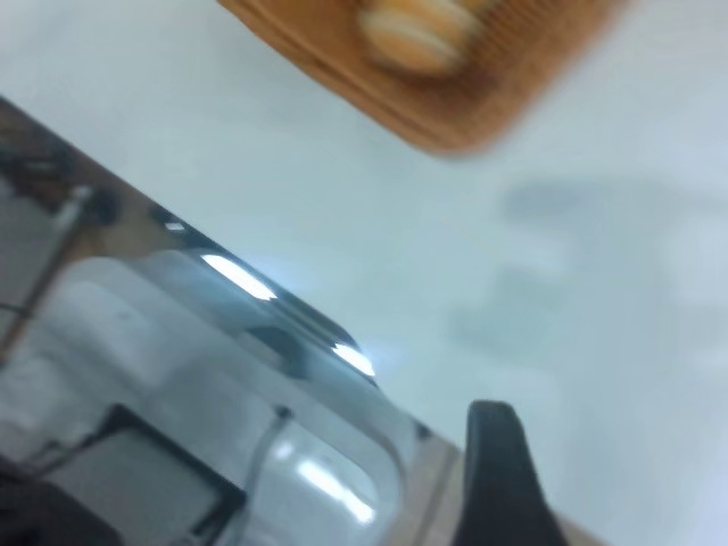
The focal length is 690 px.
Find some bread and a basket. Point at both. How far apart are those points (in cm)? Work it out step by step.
Bread: at (419, 31), depth ≈ 37.5 cm
Basket: at (456, 124), depth ≈ 37.6 cm
Offset in the image plane ≈ 5.4 cm
Depth offset = 37.6 − 37.5 = 0.1 cm
Straight-line distance = √(offset in the image plane² + depth offset²) = √(5.4² + 0.1²) = 5.4 cm
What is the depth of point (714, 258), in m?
0.410
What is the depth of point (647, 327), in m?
0.421
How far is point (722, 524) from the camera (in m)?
0.427
